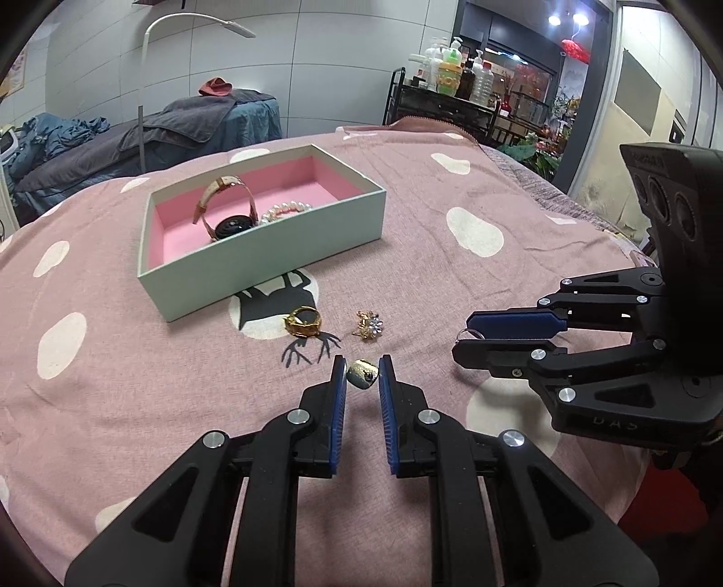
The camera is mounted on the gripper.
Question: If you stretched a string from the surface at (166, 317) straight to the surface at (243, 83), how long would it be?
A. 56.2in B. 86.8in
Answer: A

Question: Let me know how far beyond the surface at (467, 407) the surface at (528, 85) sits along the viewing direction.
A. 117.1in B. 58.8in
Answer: A

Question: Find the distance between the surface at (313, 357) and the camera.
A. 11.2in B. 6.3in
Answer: B

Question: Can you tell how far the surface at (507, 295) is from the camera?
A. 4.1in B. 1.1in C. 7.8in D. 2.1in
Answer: C

